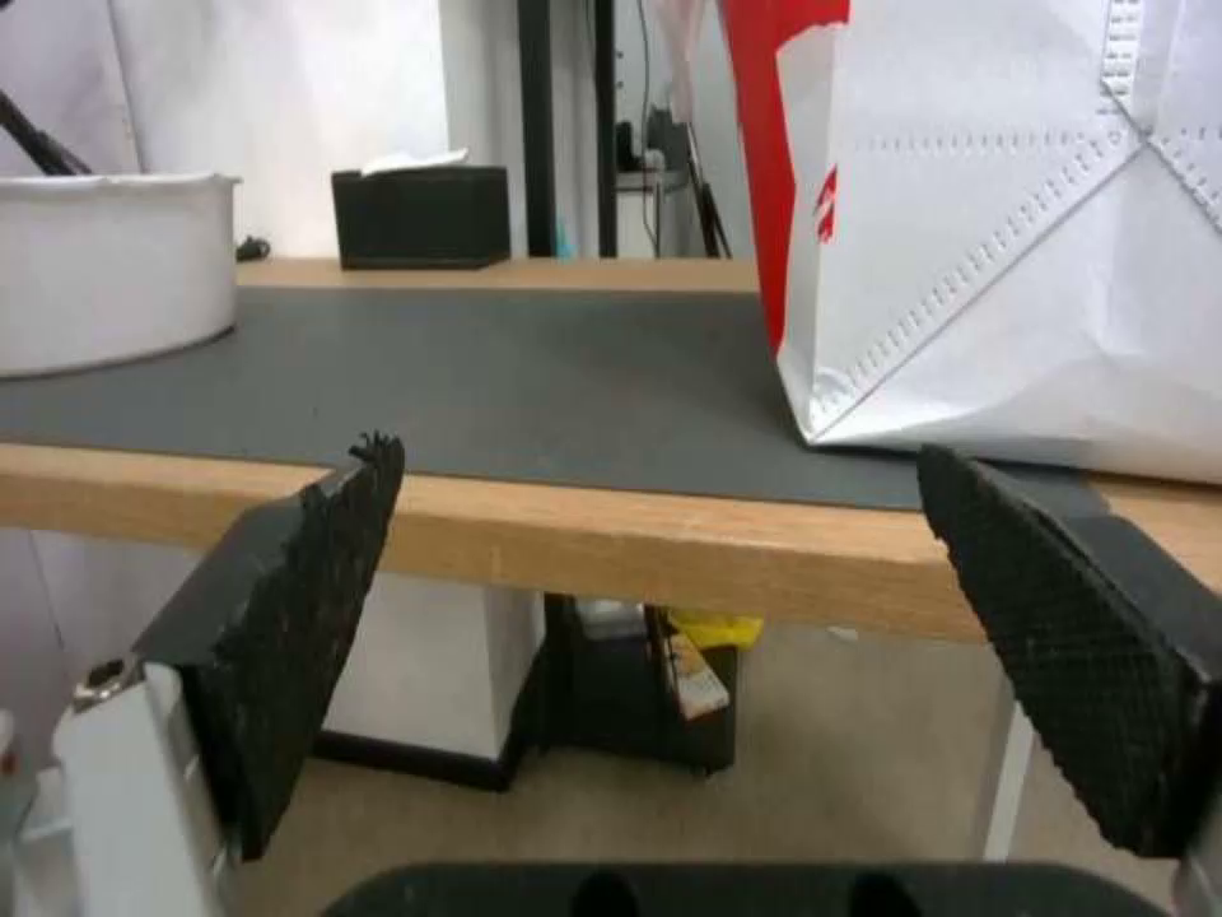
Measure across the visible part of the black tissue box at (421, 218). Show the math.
Real span ≈ 22.2 cm
Opposite edges: (336, 222), (508, 215)
Span in the image = √((508 - 336)² + (222 - 215)²) = 172 px
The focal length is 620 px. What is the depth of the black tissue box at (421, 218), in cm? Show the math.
Depth = focal length · real span / span in the image = 620 · 22.2 / 172 = 80.0 cm
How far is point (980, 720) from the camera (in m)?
1.317
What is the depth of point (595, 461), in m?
0.261
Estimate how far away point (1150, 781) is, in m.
0.072
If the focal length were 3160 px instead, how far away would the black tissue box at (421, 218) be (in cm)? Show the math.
Depth = focal length · real span / span in the image = 3160 · 22.2 / 172 = 407.9 cm
